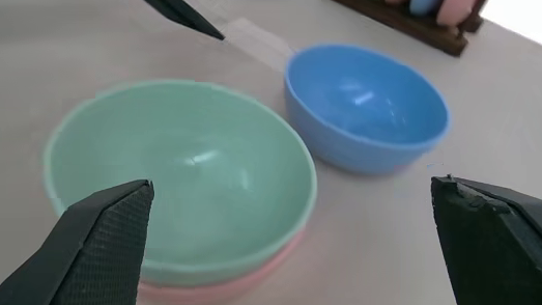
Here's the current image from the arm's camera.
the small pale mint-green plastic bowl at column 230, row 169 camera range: 28.8 cm.
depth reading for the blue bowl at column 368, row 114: 36.6 cm.
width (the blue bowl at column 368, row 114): 11.9 cm.
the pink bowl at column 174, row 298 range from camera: 22.0 cm.
